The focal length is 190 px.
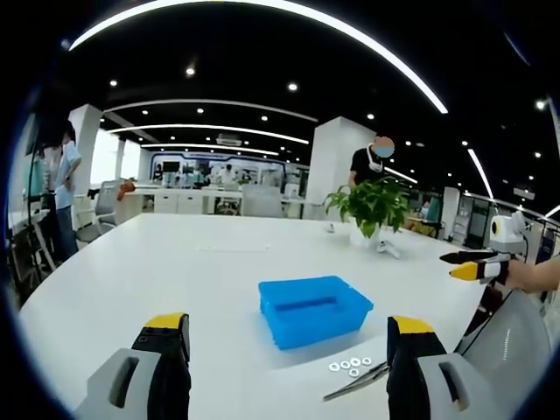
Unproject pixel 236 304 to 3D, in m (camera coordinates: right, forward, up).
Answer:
(-0.098, 0.311, -0.141)

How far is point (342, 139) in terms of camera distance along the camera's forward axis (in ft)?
9.570

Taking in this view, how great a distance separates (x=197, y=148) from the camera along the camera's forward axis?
4.726 m

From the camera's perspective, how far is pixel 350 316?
0.811 ft

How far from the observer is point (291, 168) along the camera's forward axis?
5183 millimetres

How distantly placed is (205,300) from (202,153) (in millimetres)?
5640

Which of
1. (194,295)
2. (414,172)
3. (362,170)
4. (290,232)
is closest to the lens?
(194,295)

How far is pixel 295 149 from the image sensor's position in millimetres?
5042

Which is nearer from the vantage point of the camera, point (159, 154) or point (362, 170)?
point (362, 170)

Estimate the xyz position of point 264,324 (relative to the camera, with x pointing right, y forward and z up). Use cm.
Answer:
(-4.1, 27.2, -15.8)

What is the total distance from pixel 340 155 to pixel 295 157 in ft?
7.844

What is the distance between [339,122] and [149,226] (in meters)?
3.290

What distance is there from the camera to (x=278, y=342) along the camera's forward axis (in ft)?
0.704

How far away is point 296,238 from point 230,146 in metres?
5.023

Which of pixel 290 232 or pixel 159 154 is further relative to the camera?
pixel 159 154

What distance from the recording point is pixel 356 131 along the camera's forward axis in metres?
2.940

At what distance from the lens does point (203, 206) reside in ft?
8.407
